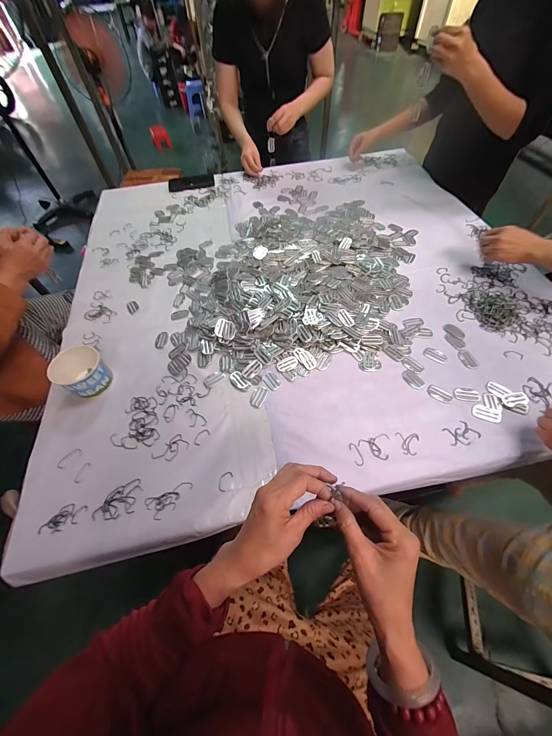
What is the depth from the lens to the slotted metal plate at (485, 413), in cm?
52.8
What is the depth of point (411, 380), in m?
0.575
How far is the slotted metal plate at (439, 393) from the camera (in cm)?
55.4
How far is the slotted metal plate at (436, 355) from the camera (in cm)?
60.5
